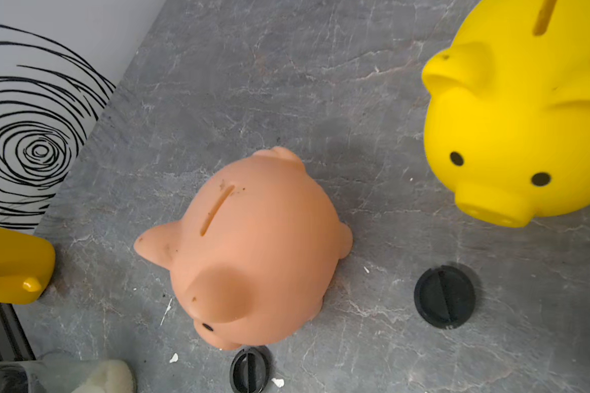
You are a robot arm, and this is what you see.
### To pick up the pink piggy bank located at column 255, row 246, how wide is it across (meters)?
Roughly 0.098 m

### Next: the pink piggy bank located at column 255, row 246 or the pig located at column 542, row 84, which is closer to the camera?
The pig

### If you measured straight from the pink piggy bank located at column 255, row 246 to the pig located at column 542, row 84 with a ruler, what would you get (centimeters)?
Roughly 14.7 cm

